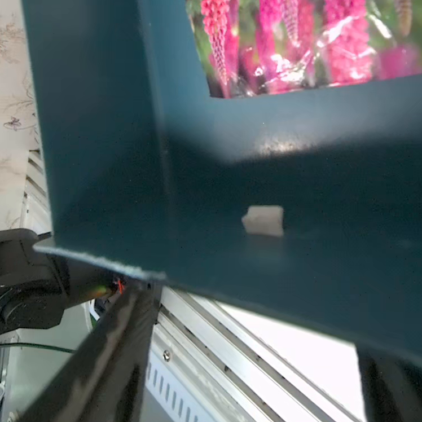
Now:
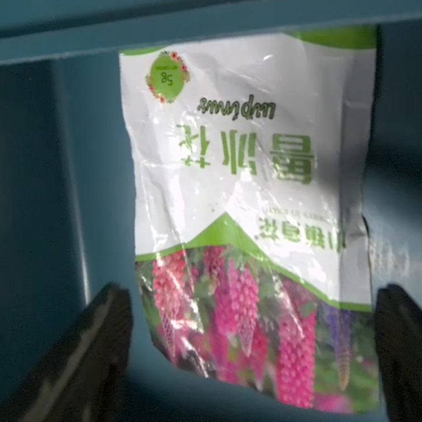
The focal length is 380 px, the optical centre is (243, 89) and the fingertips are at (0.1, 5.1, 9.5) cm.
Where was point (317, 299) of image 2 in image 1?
out of view
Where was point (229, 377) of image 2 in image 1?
[280, 85]
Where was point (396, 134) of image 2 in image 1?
out of view
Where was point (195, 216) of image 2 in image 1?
out of view
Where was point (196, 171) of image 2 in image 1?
out of view
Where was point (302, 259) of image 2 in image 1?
out of view
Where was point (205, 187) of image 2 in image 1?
out of view
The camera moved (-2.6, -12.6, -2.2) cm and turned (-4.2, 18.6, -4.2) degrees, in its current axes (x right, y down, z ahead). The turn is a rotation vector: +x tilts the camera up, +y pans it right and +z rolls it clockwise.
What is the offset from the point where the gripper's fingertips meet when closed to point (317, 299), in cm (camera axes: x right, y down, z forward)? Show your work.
Match in image 1: out of view, so can't triangulate
Estimated depth ~ 13.6 cm
Right of the camera ~ 2.7 cm
Down from the camera ~ 7.0 cm
From the fingertips = (right, down, depth) - fingertips = (2.7, 7.0, 13.6) - (0.1, 5.1, 9.5) = (2.6, 1.9, 4.1) cm
Would the fingertips close on that exact spot? no
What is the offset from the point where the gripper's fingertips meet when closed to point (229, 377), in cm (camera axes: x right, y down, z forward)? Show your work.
Match in image 1: (280, 85)
Lens distortion: small
With the camera's turn undone = (280, 85) rotated by (4.2, -18.6, 4.2) degrees = (156, 55)
Disparity in y = 55 - 377 = -322 px
Pixels from centre = 55 - 89 = -34 px
Depth = (focal length * move down - pixels from centre * move ahead) / disparity = (380 * (-12.6) - (-34) * (-2.2)) / (-322) = (-4788 - 74.8) / (-322) = -4862.8 / (-322) = 15.1 cm
Right of the camera ~ -0.6 cm
Down from the camera ~ 10.7 cm
From the fingertips = (right, down, depth) - fingertips = (-0.6, 10.7, 15.1) - (0.1, 5.1, 9.5) = (-0.7, 5.6, 5.6) cm
Would the fingertips close on that exact spot? no
